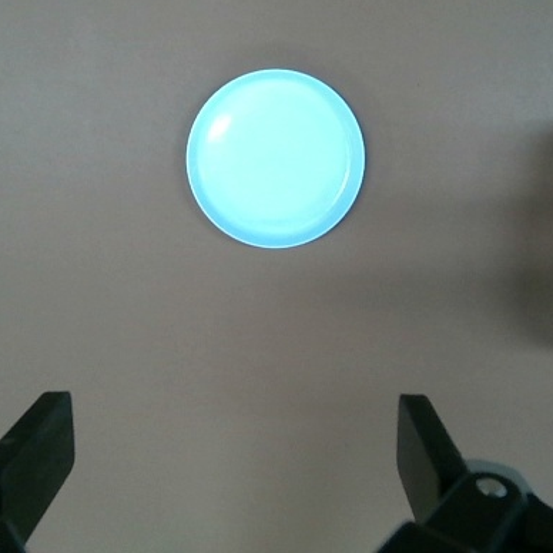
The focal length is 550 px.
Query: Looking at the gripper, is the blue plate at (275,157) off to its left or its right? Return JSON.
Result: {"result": "right"}
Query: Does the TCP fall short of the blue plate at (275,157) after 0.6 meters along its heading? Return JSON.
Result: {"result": false}
